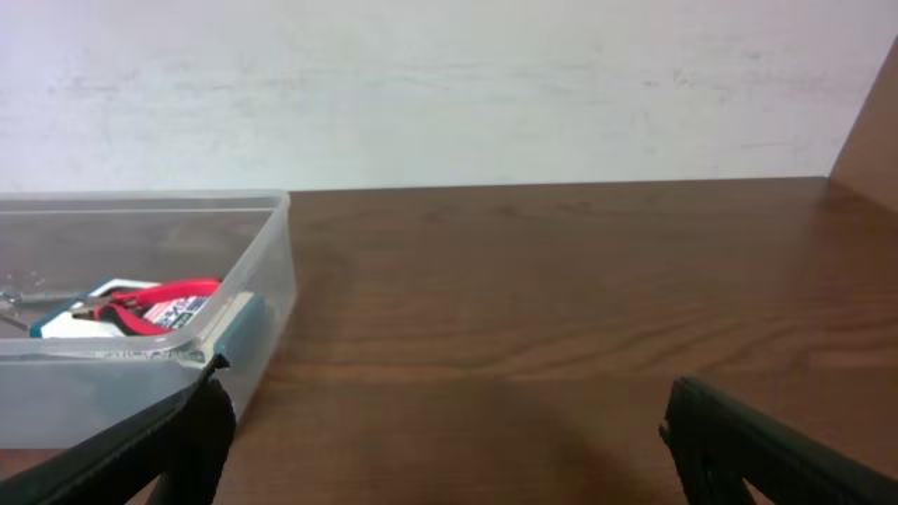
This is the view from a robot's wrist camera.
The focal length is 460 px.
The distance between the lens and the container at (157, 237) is 0.404 meters.
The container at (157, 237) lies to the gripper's left.
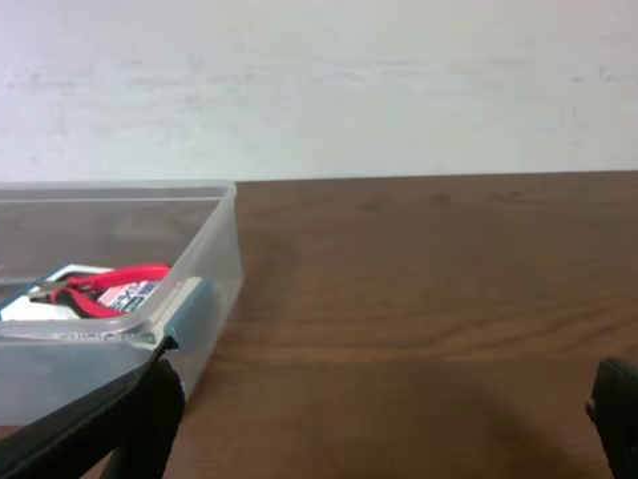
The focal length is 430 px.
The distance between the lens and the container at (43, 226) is 0.404 meters.
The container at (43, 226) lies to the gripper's left.
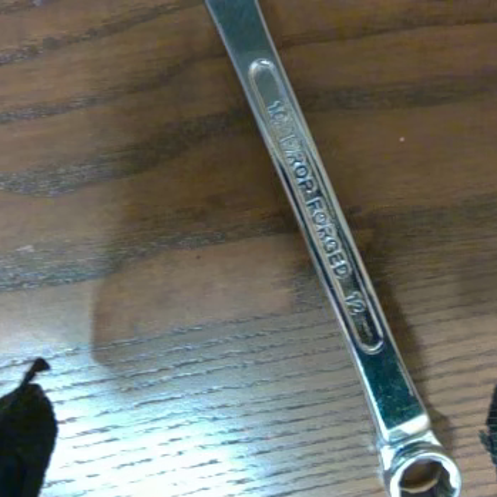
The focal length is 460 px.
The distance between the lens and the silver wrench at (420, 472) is 0.118 meters.
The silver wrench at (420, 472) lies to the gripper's right.
